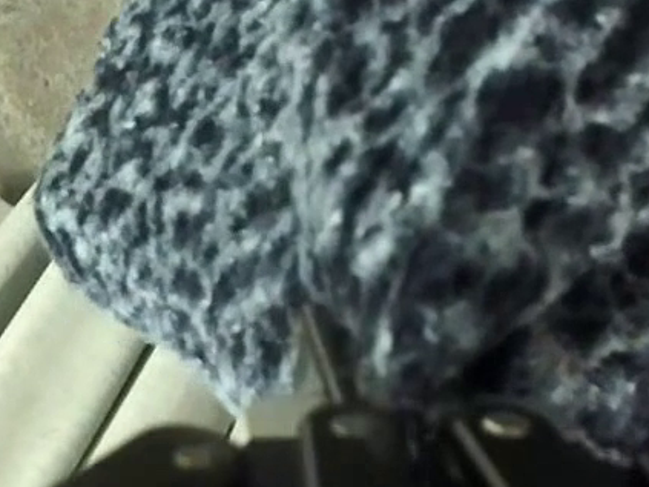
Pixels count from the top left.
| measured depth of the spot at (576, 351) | 16 cm |
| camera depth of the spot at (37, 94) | 206 cm |
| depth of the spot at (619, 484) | 12 cm |
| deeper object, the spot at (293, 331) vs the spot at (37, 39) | The spot at (37, 39) |
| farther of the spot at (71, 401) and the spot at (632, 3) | The spot at (71, 401) |
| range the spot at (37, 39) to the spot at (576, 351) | 193 cm |
